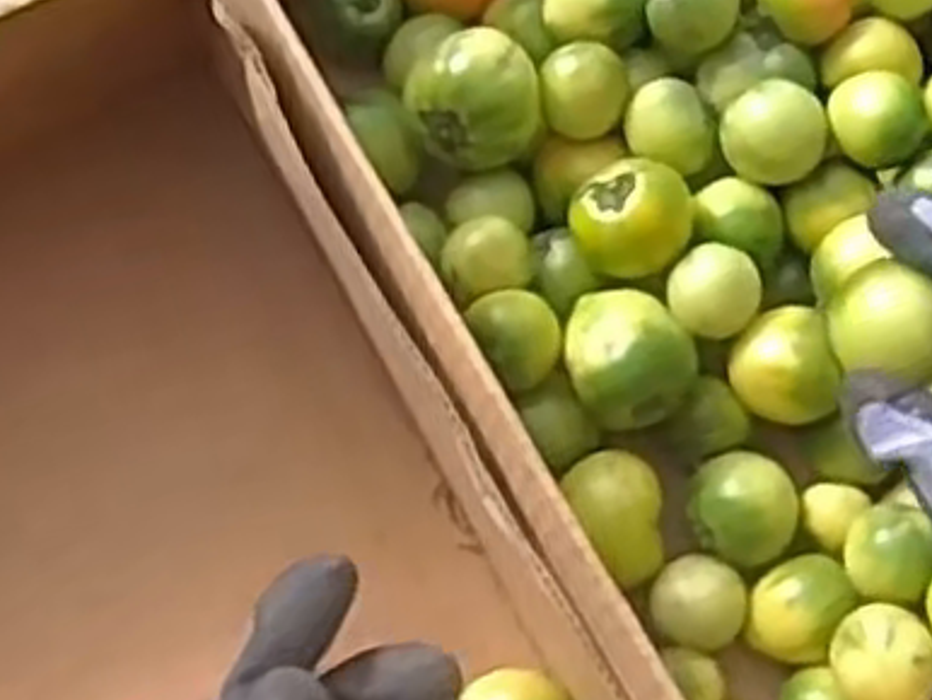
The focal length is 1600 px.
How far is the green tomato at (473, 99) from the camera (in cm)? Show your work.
Edges: (473, 26), (473, 173)
Actual span ≈ 5.0 cm
Span in pixels = 173 - 26 = 147 px
Depth = focal length · actual span / span in pixels = 1600 · 5.0 / 147 = 54.4 cm
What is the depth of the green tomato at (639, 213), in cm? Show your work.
Edges: (567, 220), (694, 220)
Actual span ≈ 4.2 cm
Span in pixels = 694 - 567 = 127 px
Depth = focal length · actual span / span in pixels = 1600 · 4.2 / 127 = 52.9 cm
